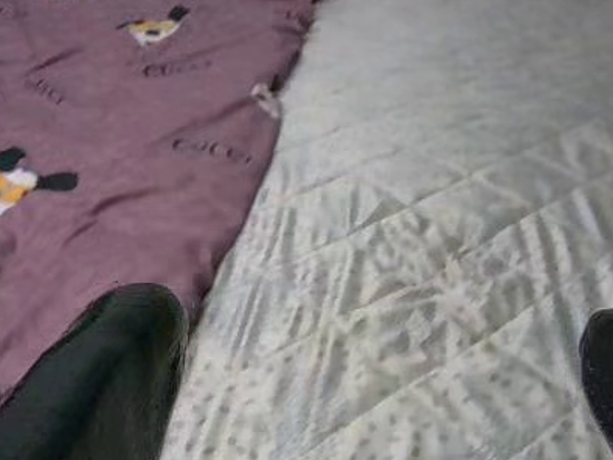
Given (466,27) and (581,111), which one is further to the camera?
(466,27)

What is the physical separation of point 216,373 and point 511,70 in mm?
711

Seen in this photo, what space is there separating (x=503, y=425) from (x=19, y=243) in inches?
19.28

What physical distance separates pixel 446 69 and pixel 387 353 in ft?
1.994

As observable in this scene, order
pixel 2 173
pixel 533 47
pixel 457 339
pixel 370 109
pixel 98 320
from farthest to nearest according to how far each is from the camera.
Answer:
1. pixel 533 47
2. pixel 370 109
3. pixel 2 173
4. pixel 457 339
5. pixel 98 320

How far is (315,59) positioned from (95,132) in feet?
1.263

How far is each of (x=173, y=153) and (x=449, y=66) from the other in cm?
48.2

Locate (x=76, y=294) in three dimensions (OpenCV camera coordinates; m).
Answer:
(-0.201, 0.058, 0.566)

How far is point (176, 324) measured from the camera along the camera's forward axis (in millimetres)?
98

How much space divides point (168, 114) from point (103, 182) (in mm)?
162

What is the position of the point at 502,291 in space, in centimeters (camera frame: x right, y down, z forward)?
(18.4, 5.8, 58.5)

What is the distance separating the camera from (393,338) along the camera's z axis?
0.543 metres

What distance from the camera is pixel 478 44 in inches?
42.52

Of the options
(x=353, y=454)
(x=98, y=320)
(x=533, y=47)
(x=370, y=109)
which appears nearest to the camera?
(x=98, y=320)

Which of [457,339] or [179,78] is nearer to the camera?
[457,339]

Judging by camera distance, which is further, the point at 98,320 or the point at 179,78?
the point at 179,78

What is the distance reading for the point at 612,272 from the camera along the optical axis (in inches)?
23.58

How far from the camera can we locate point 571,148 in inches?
31.25

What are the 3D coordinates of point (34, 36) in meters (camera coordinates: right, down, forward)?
(-0.434, -0.308, 1.073)

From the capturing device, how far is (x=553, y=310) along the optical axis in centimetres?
56.2

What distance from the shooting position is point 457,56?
1038 mm

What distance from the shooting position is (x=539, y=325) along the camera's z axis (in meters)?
0.546

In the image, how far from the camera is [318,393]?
1.633ft
